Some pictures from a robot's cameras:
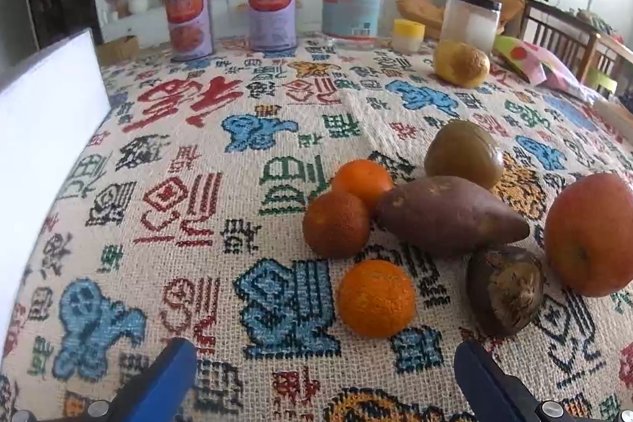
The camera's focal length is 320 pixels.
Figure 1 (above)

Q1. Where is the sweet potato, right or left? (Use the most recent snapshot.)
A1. right

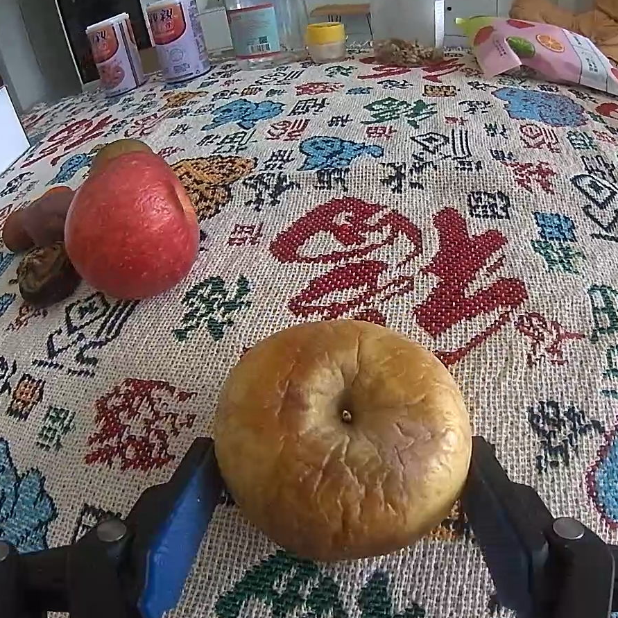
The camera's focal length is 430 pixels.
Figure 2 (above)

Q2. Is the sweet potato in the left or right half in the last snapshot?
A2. left

